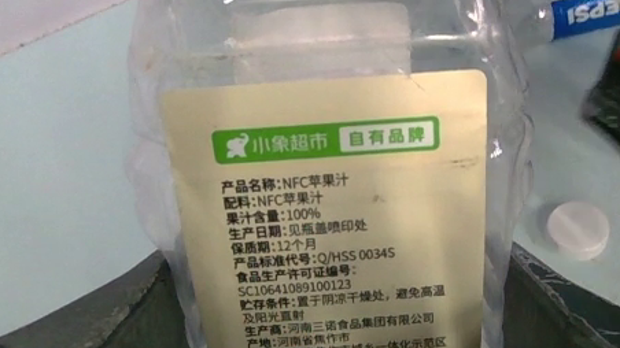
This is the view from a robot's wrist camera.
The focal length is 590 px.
Does a push to the right in the image carry the white cap @ <575, 226> toward or away from the bottle @ <321, 13>?
Options: away from | toward
Answer:
away from
When the bottle @ <321, 13> and the white cap @ <575, 226> are slid together sideways, which edge of the bottle @ <321, 13> makes contact, left or right?
Options: left | right
Answer:
right
Suppose a depth sensor read the bottle @ <321, 13> as exactly as far away as the white cap @ <575, 226>, and the reading for the white cap @ <575, 226> was accurate. Was the reading for the bottle @ <321, 13> too low or too high?
Options: too low | too high
Answer:
too high
If detections are sorted by top-left-origin y in ascending order, which comes first, the white cap @ <575, 226> or the bottle @ <321, 13>?
Options: the white cap | the bottle
Answer:
the bottle
